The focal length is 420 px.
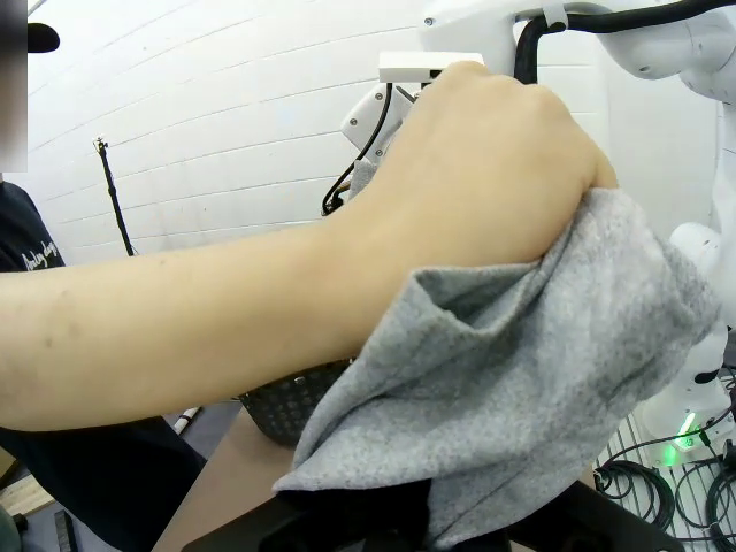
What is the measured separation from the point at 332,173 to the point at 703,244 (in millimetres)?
1456

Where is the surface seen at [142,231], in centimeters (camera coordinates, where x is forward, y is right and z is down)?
(207.9, -125.1, -27.6)

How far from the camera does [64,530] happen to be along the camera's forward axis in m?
1.223

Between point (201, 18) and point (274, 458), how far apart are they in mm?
1842

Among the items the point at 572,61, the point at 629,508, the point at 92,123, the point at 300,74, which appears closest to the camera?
the point at 629,508

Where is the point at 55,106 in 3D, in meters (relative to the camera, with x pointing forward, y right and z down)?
(1.840, -1.872, -1.054)

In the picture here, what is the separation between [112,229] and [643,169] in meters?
2.747

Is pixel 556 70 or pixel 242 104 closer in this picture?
pixel 556 70

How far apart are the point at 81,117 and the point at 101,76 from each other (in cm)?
29.7

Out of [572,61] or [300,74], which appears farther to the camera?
[300,74]

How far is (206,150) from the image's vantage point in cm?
179.5

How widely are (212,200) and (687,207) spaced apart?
220.8 centimetres

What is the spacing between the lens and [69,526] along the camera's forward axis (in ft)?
4.164

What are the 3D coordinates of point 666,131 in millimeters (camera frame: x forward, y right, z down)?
(1315, 1233, -616)

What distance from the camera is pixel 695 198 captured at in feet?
4.564

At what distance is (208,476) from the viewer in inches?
22.58

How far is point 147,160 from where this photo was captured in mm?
1881

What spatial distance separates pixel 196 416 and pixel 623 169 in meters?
2.297

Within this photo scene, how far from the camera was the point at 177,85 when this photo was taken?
168.4 cm

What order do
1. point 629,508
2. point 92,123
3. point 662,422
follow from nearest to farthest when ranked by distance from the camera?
point 629,508
point 662,422
point 92,123

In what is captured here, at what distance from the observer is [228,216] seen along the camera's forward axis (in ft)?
6.286

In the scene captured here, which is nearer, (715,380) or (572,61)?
(715,380)

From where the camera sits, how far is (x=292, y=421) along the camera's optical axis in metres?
0.582
